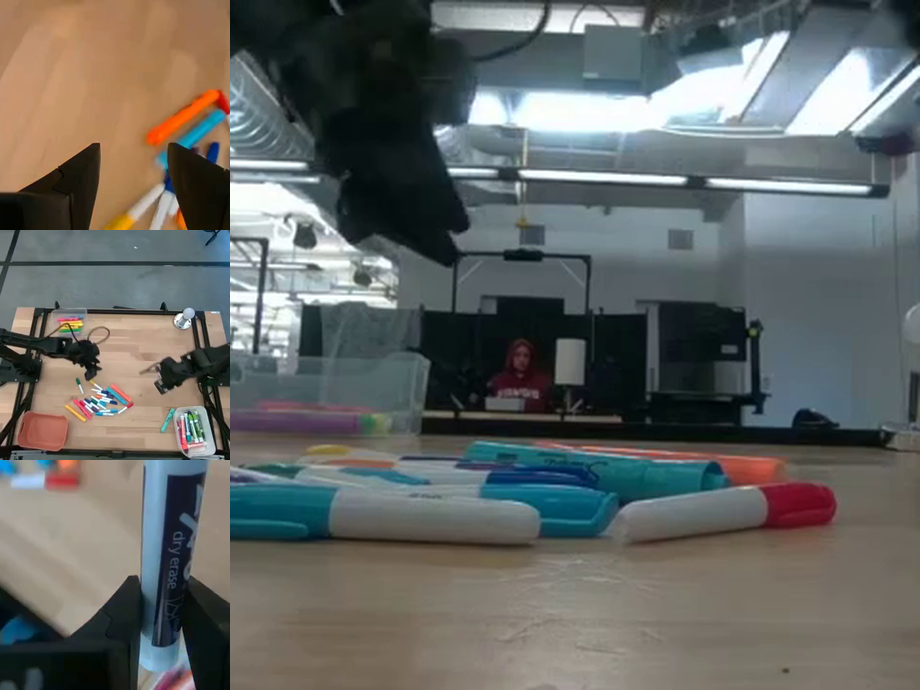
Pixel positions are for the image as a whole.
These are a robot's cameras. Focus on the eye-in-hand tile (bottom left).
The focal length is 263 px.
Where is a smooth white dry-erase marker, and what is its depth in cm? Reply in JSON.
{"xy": [175, 537], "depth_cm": 7.3}
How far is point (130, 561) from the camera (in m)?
0.290
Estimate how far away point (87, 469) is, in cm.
27.2
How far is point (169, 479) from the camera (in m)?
0.065
